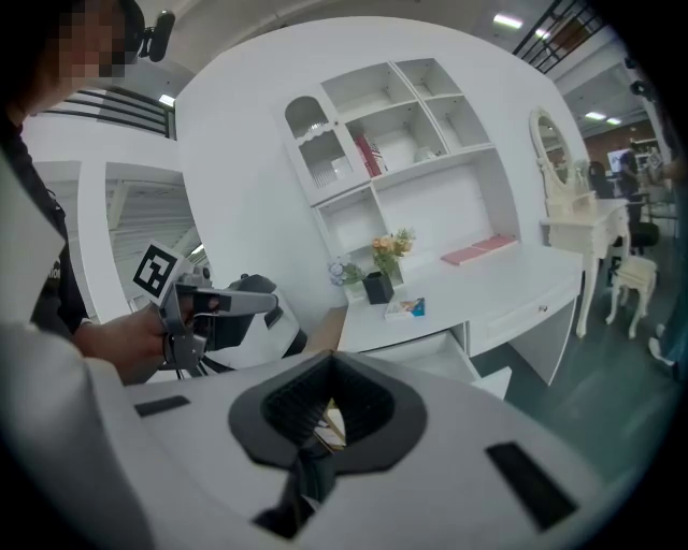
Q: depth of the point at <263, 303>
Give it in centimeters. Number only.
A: 19.7
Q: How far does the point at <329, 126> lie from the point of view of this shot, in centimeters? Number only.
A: 59.8
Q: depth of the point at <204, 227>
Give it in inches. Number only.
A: 45.3
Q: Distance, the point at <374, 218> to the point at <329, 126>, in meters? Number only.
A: 0.543
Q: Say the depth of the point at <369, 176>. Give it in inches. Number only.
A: 25.2
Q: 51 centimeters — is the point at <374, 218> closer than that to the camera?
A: Nope.
